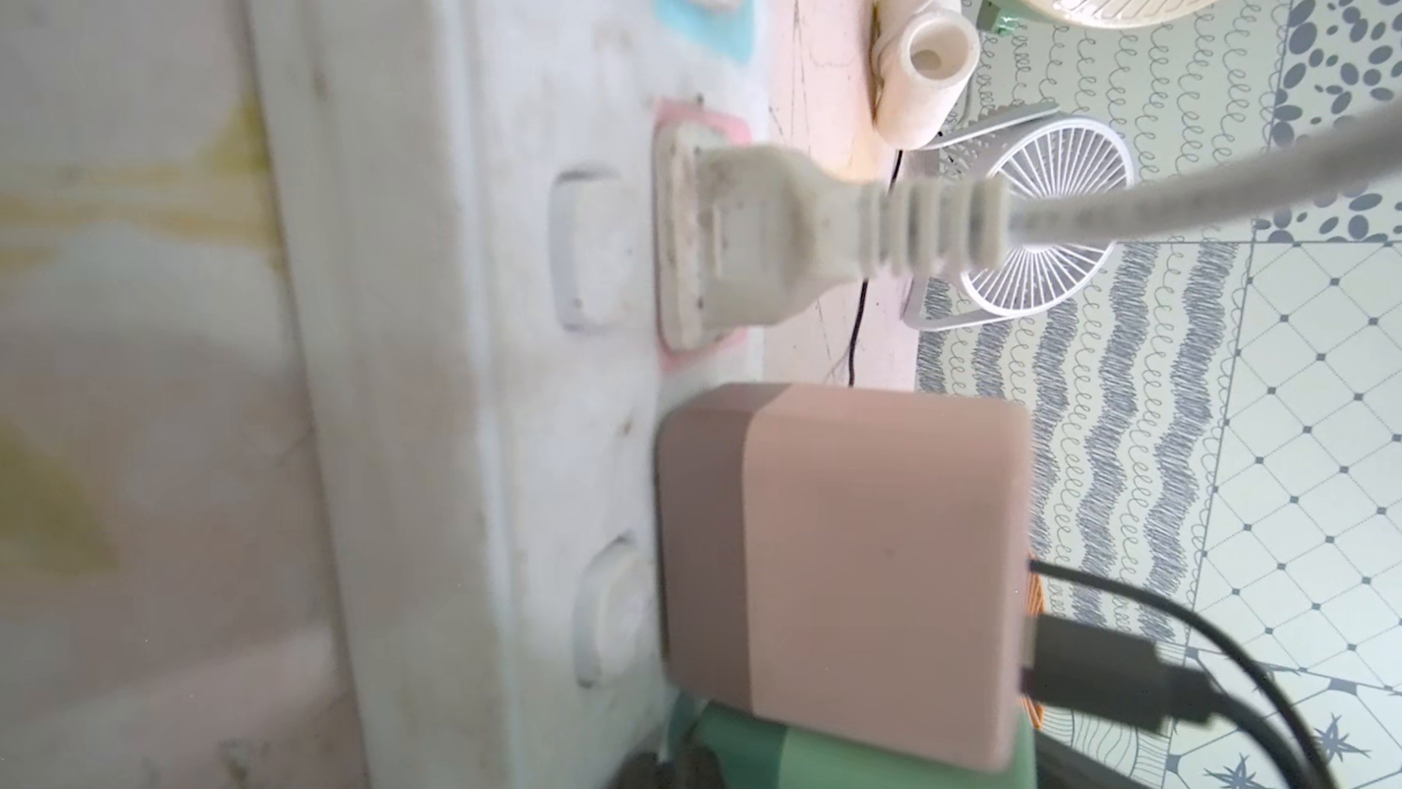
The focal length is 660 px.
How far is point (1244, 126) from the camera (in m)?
0.575
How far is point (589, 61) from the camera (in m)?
0.069
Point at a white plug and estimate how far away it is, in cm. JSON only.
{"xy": [773, 230], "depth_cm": 8.9}
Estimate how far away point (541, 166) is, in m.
0.066
